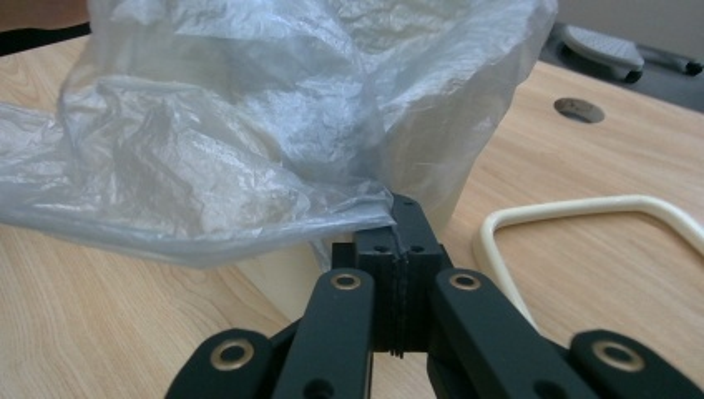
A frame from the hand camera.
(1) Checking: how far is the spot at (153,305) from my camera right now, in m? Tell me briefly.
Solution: The spot at (153,305) lies at roughly 0.215m from the camera.
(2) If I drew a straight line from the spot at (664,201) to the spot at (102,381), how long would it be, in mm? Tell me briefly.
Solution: Going straight from the spot at (664,201) to the spot at (102,381) covers 379mm.
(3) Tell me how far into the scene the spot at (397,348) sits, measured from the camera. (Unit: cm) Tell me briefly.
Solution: The spot at (397,348) lies at roughly 8.0cm from the camera.
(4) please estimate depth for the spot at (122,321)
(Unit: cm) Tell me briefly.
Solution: Seen from the camera, the spot at (122,321) lies at a depth of 20.7cm.
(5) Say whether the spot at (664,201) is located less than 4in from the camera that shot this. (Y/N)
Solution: N
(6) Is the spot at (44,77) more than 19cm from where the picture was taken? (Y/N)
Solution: Y
